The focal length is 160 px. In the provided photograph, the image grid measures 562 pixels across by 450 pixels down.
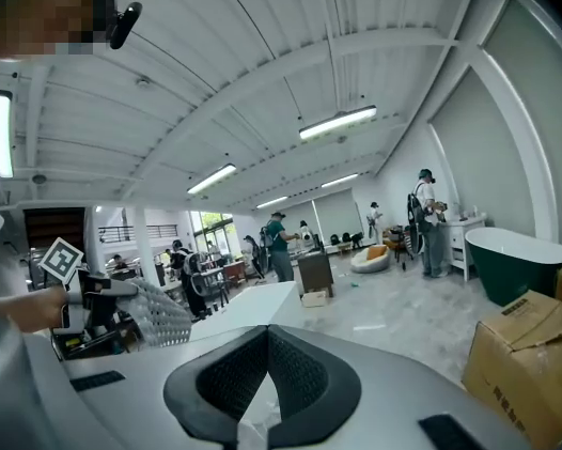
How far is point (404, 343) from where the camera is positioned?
1.021m

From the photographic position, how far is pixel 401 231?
330.2cm

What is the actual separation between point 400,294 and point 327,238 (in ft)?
11.364

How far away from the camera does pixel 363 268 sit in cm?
329.3

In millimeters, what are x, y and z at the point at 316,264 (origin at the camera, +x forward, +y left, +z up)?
(2627, -605, -654)

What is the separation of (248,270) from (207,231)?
1.825 metres

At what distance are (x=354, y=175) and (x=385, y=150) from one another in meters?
1.176

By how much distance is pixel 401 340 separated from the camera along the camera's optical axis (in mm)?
1078

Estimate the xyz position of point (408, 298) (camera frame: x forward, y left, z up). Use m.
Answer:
(1.718, -1.719, -0.926)

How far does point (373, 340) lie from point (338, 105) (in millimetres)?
2869

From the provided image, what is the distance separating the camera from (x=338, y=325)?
1674mm

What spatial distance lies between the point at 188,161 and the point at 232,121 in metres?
1.185

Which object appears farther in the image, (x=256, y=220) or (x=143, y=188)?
(x=256, y=220)

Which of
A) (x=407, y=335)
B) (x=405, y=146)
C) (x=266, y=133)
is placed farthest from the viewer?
(x=405, y=146)

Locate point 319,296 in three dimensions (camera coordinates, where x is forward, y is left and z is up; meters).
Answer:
(2.441, -0.647, -1.151)

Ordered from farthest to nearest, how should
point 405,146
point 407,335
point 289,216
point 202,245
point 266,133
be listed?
point 289,216
point 202,245
point 405,146
point 266,133
point 407,335

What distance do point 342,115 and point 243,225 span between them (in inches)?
155.65

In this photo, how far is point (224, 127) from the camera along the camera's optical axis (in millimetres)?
2191

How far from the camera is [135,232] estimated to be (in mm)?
2660

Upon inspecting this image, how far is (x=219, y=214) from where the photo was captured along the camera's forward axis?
4895mm

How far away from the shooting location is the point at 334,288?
2947 mm

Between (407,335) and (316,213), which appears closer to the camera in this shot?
(407,335)

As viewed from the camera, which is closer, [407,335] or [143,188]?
[407,335]
